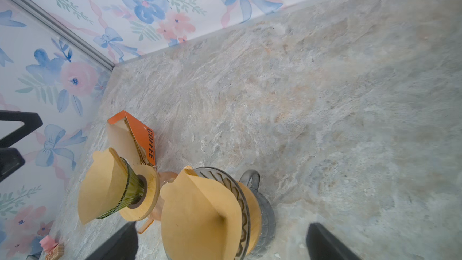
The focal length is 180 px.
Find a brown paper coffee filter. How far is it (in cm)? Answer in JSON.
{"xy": [201, 215], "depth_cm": 24.2}
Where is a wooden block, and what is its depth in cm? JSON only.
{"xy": [55, 254], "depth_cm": 52.1}
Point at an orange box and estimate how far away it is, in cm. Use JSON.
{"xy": [143, 134], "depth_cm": 48.2}
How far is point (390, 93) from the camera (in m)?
0.311
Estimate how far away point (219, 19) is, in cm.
57.0
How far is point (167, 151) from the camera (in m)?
0.489
